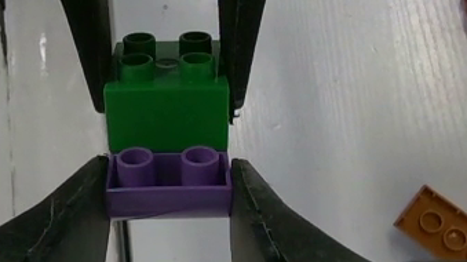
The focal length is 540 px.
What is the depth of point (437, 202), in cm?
32.6
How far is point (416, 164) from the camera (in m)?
0.358
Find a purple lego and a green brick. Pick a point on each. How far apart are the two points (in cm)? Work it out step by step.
Purple lego: at (188, 184), depth: about 13.7 cm
Green brick: at (167, 101), depth: about 13.8 cm
Offset in the image plane: about 2.1 cm
Depth offset = 13.8 - 13.7 = 0.1 cm
Distance = sqrt(offset in the image plane^2 + depth offset^2) = sqrt(2.1^2 + 0.1^2) = 2.1 cm
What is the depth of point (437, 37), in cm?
36.8
